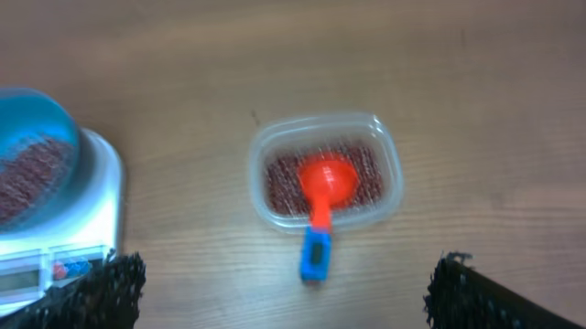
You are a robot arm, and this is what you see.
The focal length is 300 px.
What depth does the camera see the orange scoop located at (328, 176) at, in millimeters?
343 mm, roughly.

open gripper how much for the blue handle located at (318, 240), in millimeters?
Roughly 25 mm.

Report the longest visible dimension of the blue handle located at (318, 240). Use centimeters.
close to 4.7 cm

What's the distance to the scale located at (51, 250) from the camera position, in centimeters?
Depth: 35.5 cm.

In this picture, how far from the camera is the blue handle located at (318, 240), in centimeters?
27.7 cm or so.

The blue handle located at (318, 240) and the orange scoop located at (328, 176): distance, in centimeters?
The distance is about 8.9 cm.

